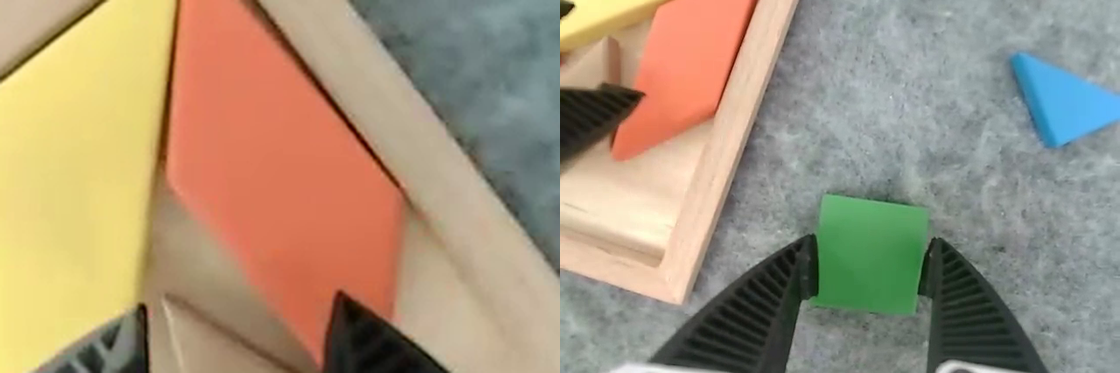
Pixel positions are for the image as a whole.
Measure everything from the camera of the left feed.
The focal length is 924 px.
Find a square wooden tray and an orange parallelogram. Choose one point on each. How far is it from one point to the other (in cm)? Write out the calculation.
Square wooden tray: at (454, 198), depth: about 13.0 cm
Orange parallelogram: at (282, 170), depth: about 12.8 cm
Offset across the image: about 2.5 cm
Depth offset = 13.0 - 12.8 = 0.2 cm
Total distance = sqrt(offset across the image^2 + depth offset^2) = sqrt(2.5^2 + 0.2^2) = 2.5 cm
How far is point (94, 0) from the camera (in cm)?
12.9
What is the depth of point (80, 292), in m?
0.128
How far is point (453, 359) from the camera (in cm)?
13.3
